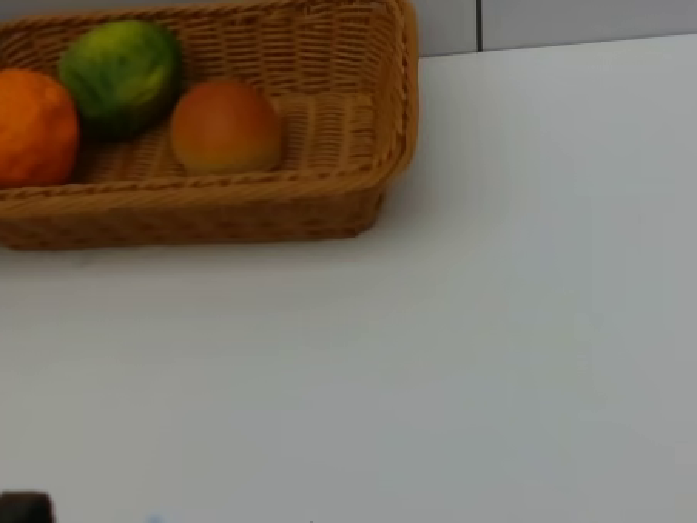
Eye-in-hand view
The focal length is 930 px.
(1) Can you tell how far the bare white table at (532,318) is from the camera?
Solution: Approximately 49.8 cm.
(2) Can you tell how far the surface at (87,224) is from the camera?
Solution: Approximately 53.4 cm.
(3) Can you tell how far the surface at (680,429) is from the camera?
Solution: Approximately 43.6 cm.
(4) Can you tell how far the surface at (264,338) is from the camera?
Solution: Approximately 50.8 cm.
(5) Can you tell how far the surface at (582,321) is from the camera?
Solution: Approximately 49.2 cm.
(6) Can you tell how far the surface at (347,85) is from the camera?
Solution: Approximately 66.0 cm.
